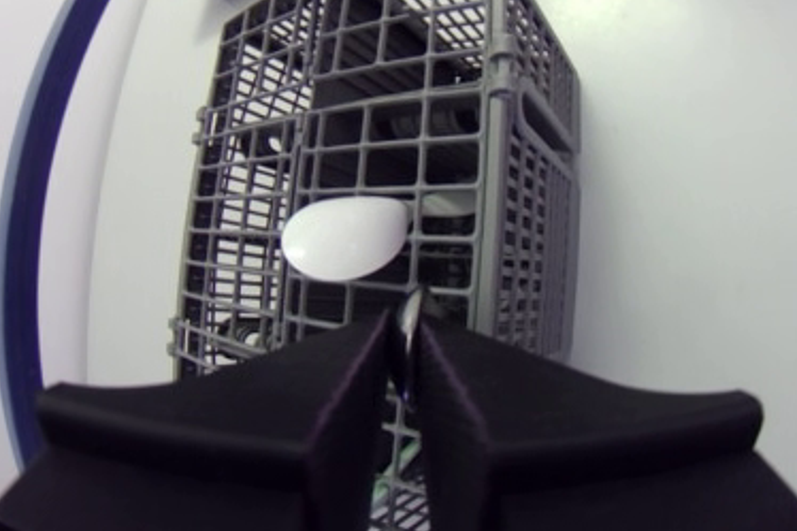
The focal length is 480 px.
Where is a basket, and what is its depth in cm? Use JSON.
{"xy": [395, 92], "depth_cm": 16.1}
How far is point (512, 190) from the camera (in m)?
0.15
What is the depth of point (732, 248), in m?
0.18
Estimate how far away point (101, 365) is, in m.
0.49
